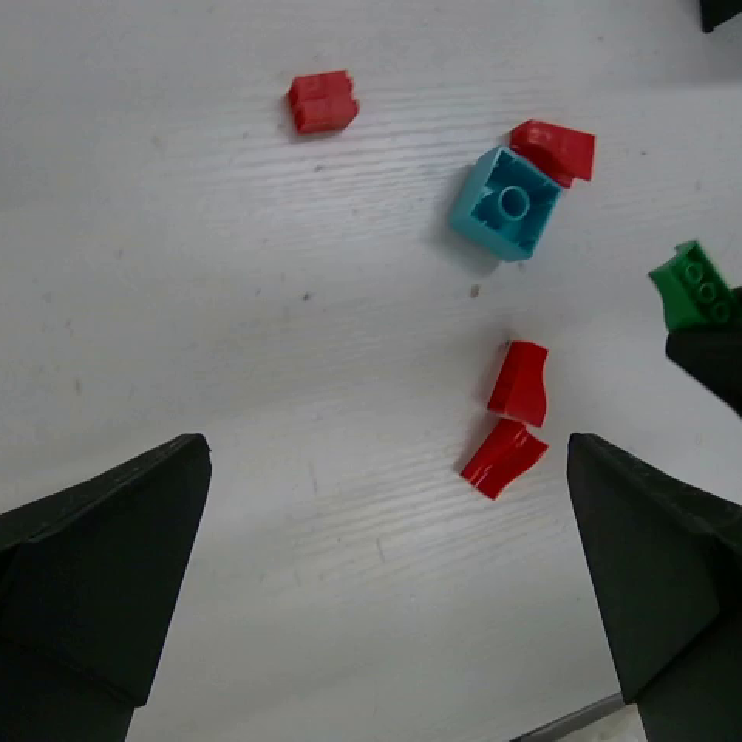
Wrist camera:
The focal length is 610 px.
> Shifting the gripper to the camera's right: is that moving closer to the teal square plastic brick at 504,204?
yes
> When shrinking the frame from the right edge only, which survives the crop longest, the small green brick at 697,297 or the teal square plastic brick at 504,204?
the teal square plastic brick
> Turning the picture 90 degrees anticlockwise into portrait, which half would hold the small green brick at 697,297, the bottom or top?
top
